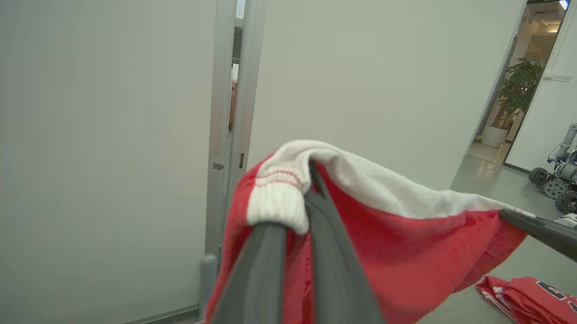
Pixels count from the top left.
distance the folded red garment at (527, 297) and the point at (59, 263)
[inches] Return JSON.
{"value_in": 32.9}
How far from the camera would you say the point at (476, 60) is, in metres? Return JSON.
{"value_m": 0.731}
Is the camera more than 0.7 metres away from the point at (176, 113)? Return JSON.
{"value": false}
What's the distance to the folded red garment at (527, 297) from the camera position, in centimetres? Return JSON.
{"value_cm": 32.6}
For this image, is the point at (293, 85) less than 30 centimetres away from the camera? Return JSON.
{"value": false}
